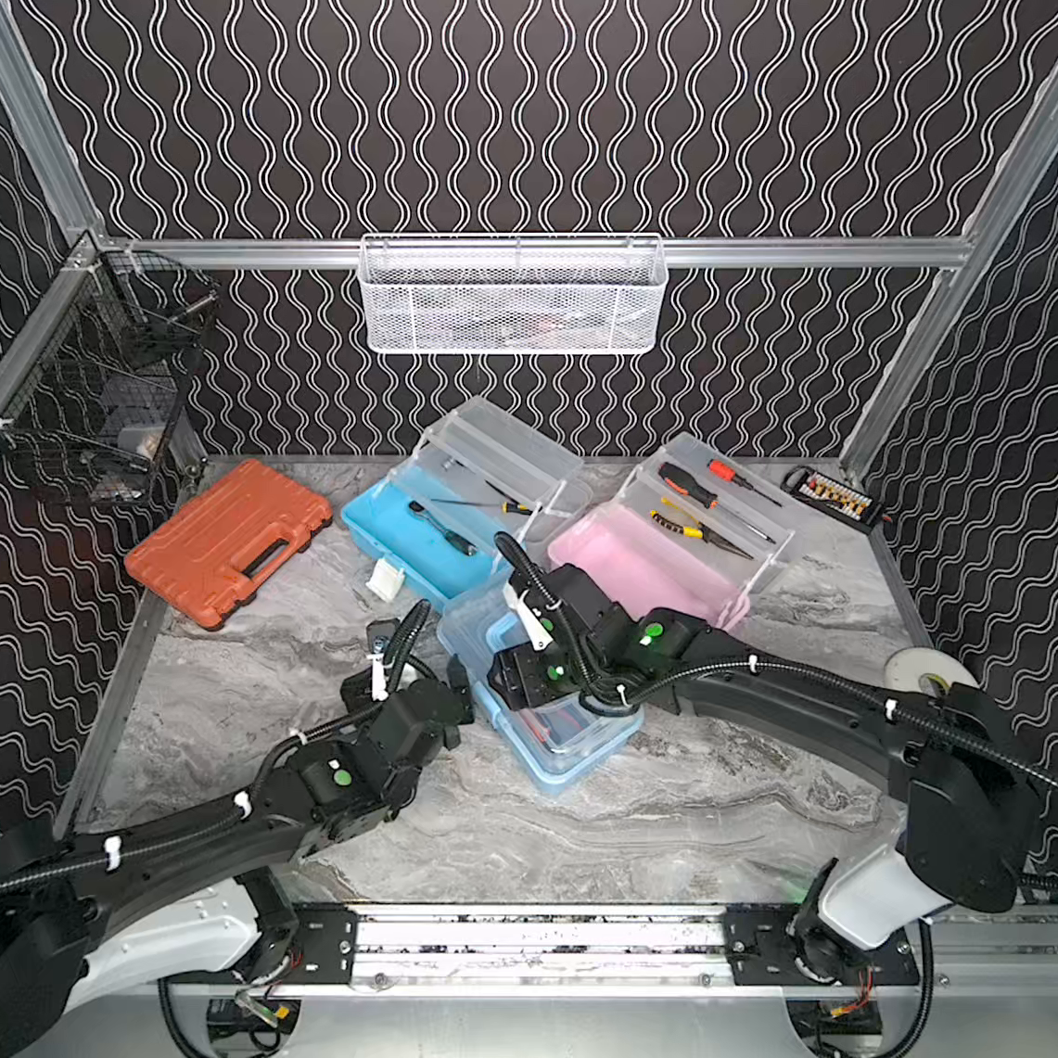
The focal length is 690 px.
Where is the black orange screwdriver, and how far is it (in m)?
(683, 482), 1.023 m
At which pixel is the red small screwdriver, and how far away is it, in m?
(725, 471), 1.047 m
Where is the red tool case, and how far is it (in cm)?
(204, 561), 102.7 cm
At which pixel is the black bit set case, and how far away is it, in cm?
(843, 499), 114.8 cm
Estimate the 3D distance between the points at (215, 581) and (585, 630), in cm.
61.4
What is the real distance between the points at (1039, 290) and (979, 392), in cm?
14.8
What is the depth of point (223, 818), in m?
0.511
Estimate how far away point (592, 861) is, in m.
0.818
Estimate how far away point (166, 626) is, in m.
1.022
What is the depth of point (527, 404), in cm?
118.0
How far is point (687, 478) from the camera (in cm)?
102.5
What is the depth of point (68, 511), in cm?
90.9
